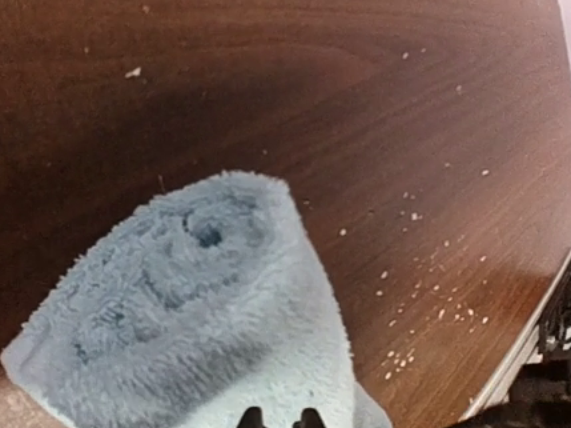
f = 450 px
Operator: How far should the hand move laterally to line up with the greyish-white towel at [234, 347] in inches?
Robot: 0.5 inches left
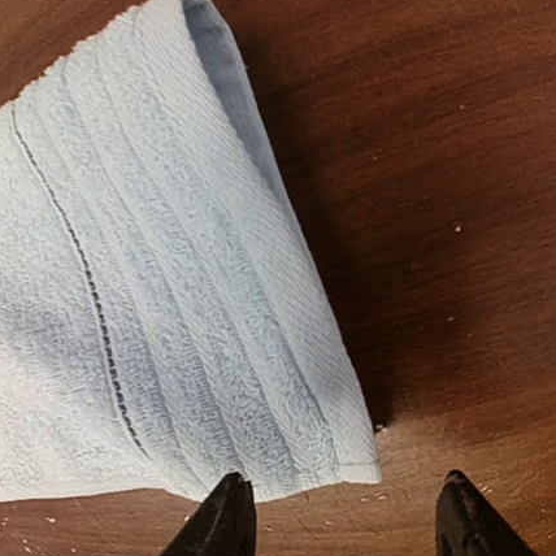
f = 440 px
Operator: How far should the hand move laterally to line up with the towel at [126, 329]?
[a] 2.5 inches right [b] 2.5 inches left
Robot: [b] 2.5 inches left
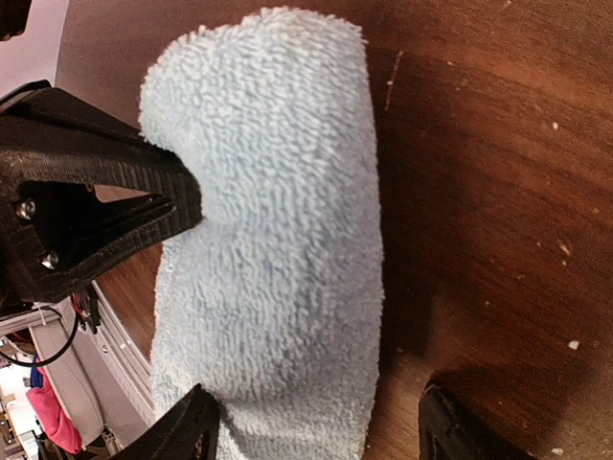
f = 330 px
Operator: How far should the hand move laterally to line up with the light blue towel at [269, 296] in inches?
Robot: 0.5 inches left
